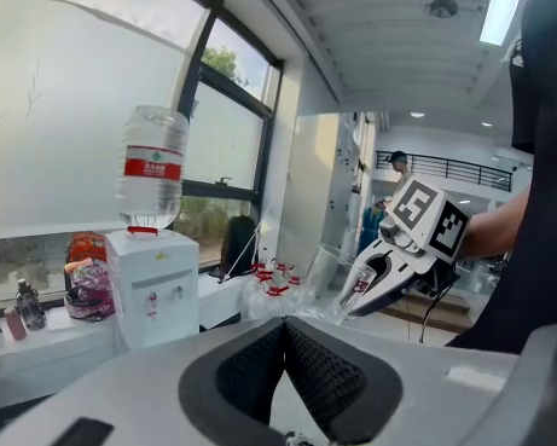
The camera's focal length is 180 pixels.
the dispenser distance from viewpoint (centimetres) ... 56.8
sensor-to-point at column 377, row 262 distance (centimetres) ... 23.8
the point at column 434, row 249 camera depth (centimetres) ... 15.8
